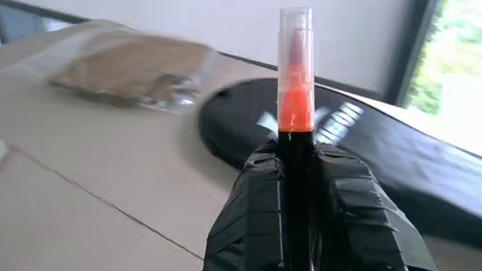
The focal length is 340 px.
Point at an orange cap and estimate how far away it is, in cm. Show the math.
Pixel: (296, 87)
Endpoints: (295, 8), (295, 132)
Apparent span = 132 - 8 = 124 px
Real span ~ 3.6 cm
Depth = focal length * real span / apparent span = 340 * 3.6 / 124 = 9.9 cm
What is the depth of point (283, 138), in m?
0.092
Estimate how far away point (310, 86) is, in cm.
9.6
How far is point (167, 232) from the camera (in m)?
0.279
